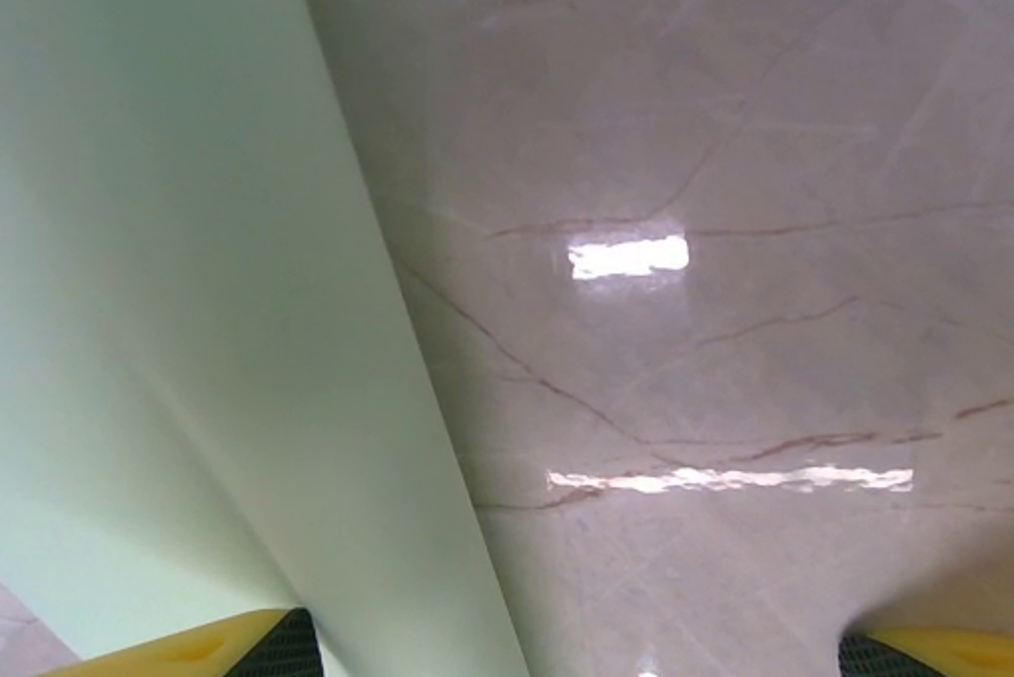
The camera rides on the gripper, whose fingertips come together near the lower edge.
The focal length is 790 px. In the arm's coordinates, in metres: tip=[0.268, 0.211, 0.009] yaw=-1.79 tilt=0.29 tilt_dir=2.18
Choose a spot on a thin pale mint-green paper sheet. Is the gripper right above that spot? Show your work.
Thin pale mint-green paper sheet: at (198, 432)
Where the gripper would land: (599, 621)
Gap right in the image ~ -0.040 m
Gap up in the image ~ 0.031 m
Image right, in the arm's axes = (cos(yaw), sin(yaw)) = (cos(-1.79), sin(-1.79)) = (-0.217, -0.976)
Image up, in the arm's axes = (-sin(yaw), cos(yaw)) = (0.976, -0.217)
Move = gap right * image right + gap up * image up = -0.040 * (-0.217, -0.976) + 0.031 * (0.976, -0.217) = (0.039, 0.032) m
Target = tip + move = (0.268, 0.211) + (0.039, 0.032) = (0.307, 0.243) m
Distance to move = sqrt(0.039**2 + 0.032**2) = 0.050 m
Lined up (within 0.02 m)? 0.050 >= 0.02, so no
